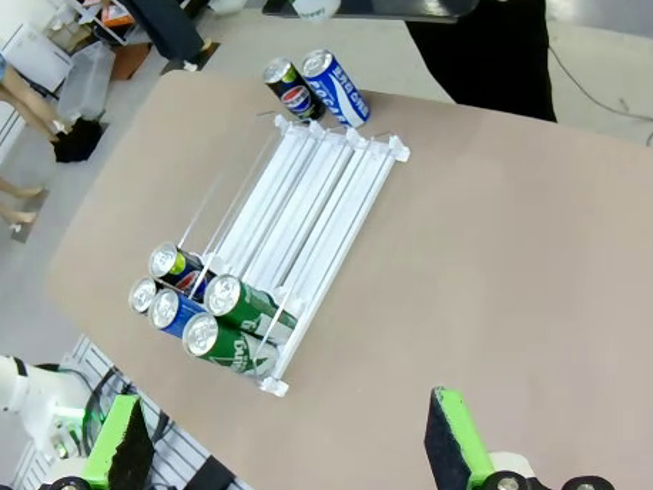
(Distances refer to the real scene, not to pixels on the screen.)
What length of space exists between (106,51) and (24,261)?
1.46m

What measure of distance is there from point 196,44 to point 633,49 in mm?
2137

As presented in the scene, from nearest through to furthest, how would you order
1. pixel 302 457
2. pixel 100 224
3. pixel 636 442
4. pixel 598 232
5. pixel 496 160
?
pixel 636 442
pixel 598 232
pixel 302 457
pixel 496 160
pixel 100 224

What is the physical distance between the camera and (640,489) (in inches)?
16.31

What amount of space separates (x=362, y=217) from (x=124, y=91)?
106.72 inches

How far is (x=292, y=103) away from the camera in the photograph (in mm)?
788

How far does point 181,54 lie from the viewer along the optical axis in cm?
259.9

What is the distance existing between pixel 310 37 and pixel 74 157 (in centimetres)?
157.5

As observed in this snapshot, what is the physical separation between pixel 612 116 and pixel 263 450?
4.998ft

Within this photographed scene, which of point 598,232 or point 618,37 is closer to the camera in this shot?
point 598,232

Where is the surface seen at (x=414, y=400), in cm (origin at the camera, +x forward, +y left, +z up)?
(57.2, -10.2, -17.9)

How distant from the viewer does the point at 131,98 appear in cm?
284.0

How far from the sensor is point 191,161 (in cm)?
94.8

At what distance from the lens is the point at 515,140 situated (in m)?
0.65

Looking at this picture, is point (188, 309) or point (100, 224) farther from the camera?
point (100, 224)

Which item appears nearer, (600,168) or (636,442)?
(636,442)

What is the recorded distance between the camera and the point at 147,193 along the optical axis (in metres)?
0.98

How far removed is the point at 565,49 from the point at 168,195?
1544mm

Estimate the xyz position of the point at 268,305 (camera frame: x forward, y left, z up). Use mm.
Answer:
(621, 69, -73)

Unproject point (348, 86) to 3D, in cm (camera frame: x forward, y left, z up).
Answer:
(72.2, -3.3, 22.8)

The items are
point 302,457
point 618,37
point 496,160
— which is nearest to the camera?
point 302,457

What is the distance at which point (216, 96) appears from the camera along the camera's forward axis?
1002 millimetres

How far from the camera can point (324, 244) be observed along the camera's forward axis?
0.71 metres
